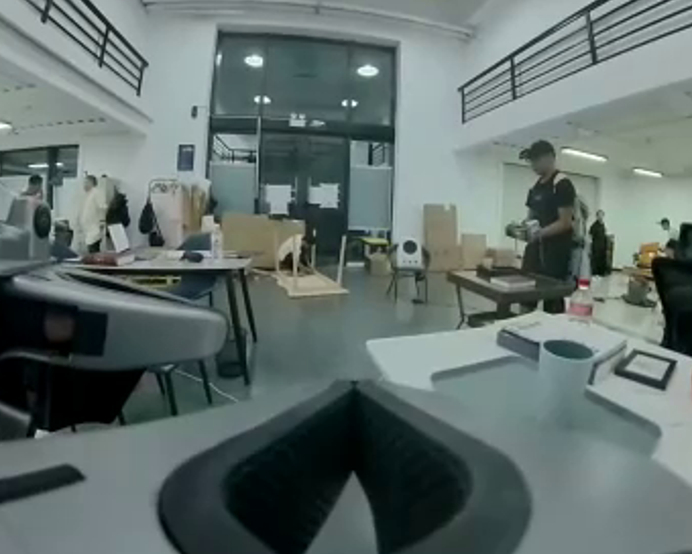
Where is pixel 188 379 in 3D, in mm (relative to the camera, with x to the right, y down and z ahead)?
(-1004, 677, 1853)

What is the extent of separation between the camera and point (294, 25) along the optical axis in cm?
440.0

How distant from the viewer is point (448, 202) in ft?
18.428

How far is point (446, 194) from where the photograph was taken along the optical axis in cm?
557.5

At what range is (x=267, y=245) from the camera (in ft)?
16.184

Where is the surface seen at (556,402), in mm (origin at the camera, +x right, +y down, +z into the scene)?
(309, 195, 399)

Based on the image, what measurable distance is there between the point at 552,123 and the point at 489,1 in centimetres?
268.7

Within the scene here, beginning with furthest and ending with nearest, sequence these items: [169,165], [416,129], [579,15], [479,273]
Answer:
[416,129] → [169,165] → [579,15] → [479,273]

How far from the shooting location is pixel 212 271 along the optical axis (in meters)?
1.657

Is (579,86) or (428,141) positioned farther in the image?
(428,141)

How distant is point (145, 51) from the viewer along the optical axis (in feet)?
13.228

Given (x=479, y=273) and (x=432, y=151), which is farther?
(x=432, y=151)

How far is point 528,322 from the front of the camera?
0.712 metres

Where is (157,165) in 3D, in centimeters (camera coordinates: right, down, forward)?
(-319.7, -179.3, 453.4)

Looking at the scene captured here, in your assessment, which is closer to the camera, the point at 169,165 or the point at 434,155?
the point at 169,165

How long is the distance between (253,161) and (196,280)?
349.2 cm

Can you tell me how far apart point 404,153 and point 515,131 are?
2031 mm

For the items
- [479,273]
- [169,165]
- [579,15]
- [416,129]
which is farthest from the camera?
[416,129]

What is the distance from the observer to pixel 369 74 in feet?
16.877

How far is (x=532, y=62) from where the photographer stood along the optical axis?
10.939ft

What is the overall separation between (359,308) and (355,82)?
14.319 feet

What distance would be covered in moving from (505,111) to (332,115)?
301.2 cm

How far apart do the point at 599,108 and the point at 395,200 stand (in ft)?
11.548
